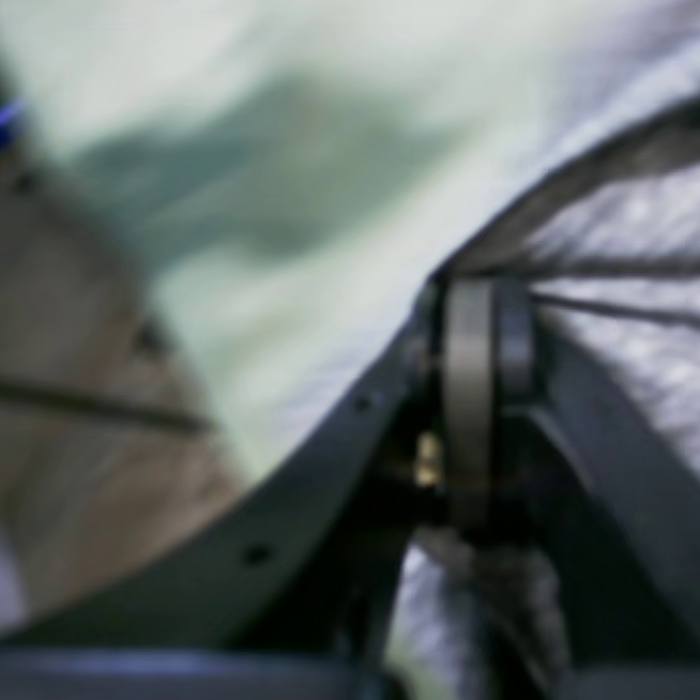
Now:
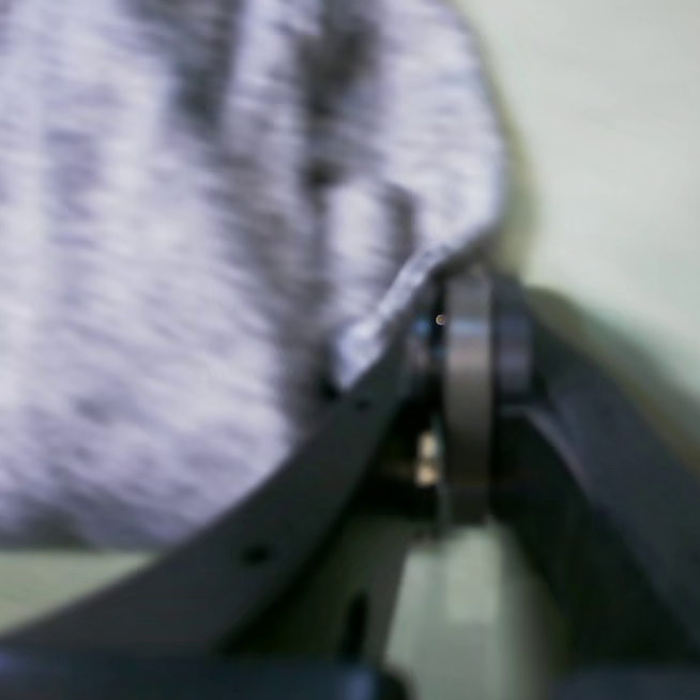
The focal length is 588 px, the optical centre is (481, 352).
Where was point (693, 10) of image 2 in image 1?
out of view
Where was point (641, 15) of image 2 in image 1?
out of view
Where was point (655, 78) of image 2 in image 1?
out of view
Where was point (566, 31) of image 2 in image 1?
out of view
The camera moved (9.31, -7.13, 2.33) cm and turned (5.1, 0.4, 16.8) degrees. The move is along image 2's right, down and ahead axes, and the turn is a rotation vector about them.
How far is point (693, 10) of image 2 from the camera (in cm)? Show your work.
Same point in image 1: out of view, so can't triangulate
Depth ~ 11.8 cm
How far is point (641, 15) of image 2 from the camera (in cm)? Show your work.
Same point in image 1: out of view, so can't triangulate
Depth ~ 12.3 cm
